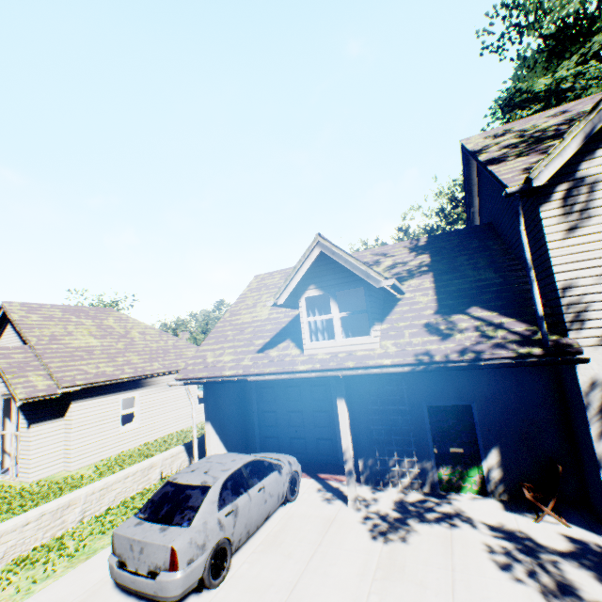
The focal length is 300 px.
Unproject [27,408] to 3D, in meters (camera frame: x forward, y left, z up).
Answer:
(12.07, 10.96, -4.32)

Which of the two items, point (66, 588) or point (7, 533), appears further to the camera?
point (7, 533)

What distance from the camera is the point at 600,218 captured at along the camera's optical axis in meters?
5.92

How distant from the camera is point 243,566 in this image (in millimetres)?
5832

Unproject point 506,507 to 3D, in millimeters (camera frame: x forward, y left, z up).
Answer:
(6824, -4660, -4681)

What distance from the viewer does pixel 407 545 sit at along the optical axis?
5.95 metres

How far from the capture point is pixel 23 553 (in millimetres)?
6992

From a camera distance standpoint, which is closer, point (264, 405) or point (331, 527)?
point (331, 527)

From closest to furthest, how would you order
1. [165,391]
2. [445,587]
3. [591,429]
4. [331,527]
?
[445,587] → [591,429] → [331,527] → [165,391]

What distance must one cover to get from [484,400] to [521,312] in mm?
2335

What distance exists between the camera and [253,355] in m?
9.50

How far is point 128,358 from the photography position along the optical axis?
1616 cm

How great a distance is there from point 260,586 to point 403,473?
179 inches

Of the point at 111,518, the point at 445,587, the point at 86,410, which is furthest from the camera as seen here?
the point at 86,410

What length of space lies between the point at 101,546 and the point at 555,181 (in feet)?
42.4

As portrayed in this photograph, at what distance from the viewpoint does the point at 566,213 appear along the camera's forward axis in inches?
242

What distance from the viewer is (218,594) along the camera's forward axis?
523 centimetres

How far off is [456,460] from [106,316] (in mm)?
19909

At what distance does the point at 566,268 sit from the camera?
6078mm

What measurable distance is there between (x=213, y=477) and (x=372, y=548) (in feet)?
11.5

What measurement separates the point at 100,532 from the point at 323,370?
22.7 ft

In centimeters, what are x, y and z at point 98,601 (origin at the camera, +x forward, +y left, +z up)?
(535, 360, -534)

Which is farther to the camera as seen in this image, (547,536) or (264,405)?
(264,405)
